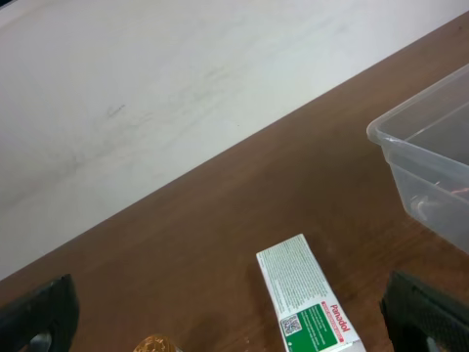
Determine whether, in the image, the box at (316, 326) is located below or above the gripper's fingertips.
below

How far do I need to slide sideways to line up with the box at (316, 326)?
right by 2.4 in

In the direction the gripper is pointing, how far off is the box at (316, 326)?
3.5 in

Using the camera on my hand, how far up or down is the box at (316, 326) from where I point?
down by 5.0 in

